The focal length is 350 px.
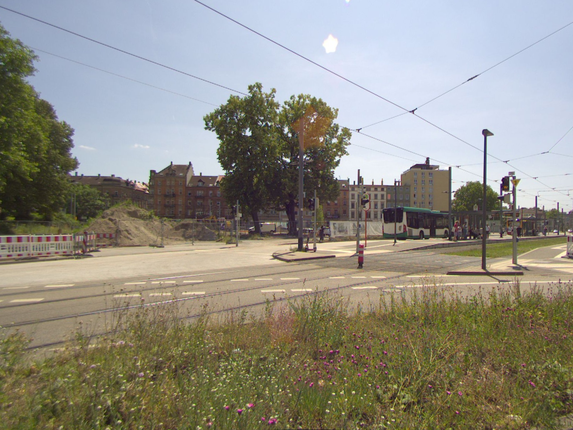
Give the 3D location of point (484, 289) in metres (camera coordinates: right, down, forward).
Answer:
(4.48, 1.61, 7.69)

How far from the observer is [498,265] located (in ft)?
40.8

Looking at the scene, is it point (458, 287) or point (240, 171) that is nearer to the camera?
point (458, 287)

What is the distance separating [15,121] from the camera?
95.4 feet

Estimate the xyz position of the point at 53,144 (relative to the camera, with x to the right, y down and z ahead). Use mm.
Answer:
(-25042, -7250, 39946)

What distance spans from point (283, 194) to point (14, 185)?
32779 mm

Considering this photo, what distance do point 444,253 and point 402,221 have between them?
47.7ft

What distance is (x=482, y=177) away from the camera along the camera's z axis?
38.5ft

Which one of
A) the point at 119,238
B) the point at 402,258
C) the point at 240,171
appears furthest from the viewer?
the point at 240,171

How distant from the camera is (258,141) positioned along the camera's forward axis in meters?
44.1

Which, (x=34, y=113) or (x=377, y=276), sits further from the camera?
(x=34, y=113)

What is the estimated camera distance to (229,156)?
5049 centimetres

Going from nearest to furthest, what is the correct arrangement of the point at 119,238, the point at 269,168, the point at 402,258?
the point at 402,258, the point at 119,238, the point at 269,168

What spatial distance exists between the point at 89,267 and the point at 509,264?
15.0 meters

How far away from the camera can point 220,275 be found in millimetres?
10326

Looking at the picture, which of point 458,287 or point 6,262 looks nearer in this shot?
point 458,287

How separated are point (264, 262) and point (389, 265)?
472 centimetres

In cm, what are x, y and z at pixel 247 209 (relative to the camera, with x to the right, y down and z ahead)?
(-534, -77, 4935)

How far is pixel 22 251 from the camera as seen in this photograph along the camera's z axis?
16.8 metres

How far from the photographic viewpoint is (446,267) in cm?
1192

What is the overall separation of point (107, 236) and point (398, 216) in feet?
83.0

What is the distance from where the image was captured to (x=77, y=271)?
11.2m

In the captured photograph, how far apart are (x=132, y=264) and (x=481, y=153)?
42.2 feet
